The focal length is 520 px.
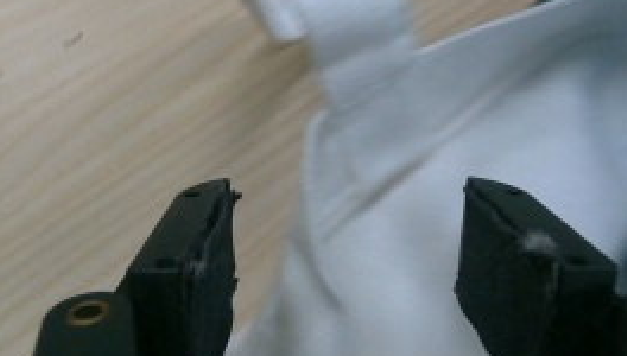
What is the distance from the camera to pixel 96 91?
0.197 meters

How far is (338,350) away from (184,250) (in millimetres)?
87

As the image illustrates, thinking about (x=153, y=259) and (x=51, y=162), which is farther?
(x=51, y=162)

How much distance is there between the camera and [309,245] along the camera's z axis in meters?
0.167

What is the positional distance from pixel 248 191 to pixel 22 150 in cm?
8.3

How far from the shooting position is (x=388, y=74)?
0.601ft

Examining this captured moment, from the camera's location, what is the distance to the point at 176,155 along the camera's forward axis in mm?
189

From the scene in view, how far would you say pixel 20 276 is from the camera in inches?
6.54

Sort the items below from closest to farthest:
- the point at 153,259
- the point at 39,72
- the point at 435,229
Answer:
the point at 153,259 → the point at 435,229 → the point at 39,72

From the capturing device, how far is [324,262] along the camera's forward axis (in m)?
0.163

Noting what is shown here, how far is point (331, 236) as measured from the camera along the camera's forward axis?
0.172 m

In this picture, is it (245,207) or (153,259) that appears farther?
(245,207)

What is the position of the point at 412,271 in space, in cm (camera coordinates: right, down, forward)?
(3.1, 3.0, 16.3)

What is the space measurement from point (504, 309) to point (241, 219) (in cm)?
11.0

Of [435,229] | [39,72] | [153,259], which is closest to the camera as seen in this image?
[153,259]

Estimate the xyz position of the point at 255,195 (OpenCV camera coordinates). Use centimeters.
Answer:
(-2.1, 0.6, 18.3)

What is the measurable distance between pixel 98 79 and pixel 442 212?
0.139 metres

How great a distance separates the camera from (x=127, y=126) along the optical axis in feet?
0.629

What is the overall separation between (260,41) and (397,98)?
6.5cm

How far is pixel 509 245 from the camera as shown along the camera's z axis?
0.269 feet

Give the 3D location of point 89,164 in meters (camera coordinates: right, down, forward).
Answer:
(-0.081, -0.005, 0.184)

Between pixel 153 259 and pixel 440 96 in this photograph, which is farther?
pixel 440 96

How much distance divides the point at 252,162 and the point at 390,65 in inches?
2.37
